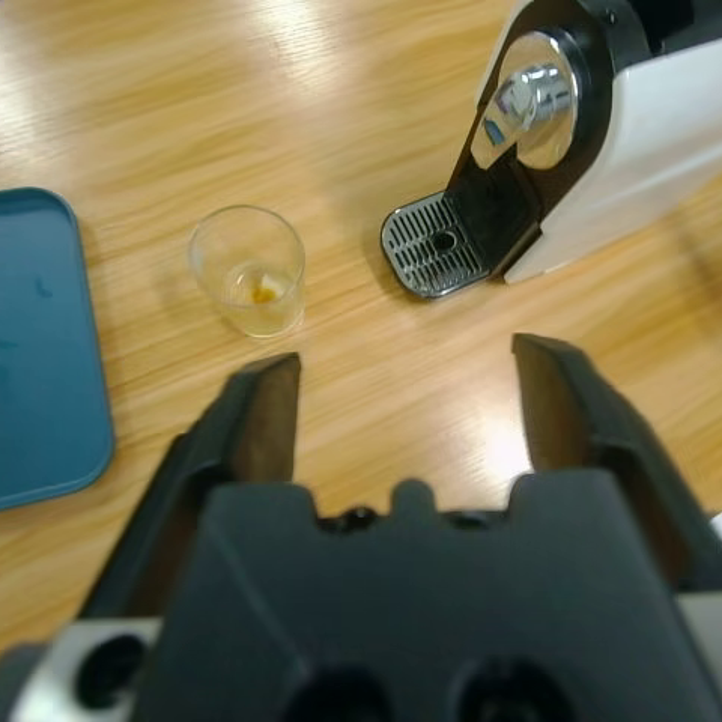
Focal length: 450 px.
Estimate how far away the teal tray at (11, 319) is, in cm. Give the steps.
Actual size ~ 23.9 cm
Opposite edges: (11, 191), (11, 507)
Size in pixels = 507 - 191 = 316 px
Distance = focal length * actual size / size in pixels = 450 * 23.9 / 316 = 34.0 cm
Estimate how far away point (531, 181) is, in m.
0.281
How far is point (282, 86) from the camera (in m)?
0.400
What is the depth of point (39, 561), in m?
0.312
